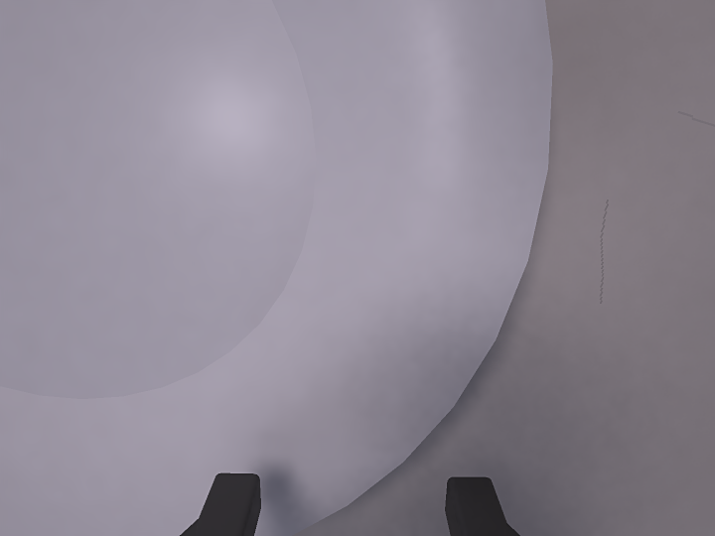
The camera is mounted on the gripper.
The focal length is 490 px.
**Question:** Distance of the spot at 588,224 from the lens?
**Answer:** That's 12.3 centimetres.

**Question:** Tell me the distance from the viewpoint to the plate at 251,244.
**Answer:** Looks like 12.1 centimetres.

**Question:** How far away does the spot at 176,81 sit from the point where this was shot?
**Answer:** Roughly 10.9 centimetres from the viewpoint.

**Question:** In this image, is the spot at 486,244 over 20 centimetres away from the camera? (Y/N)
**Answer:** N

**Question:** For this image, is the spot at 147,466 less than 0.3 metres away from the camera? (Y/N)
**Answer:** Y

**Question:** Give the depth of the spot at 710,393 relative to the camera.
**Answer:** About 13.8 centimetres.

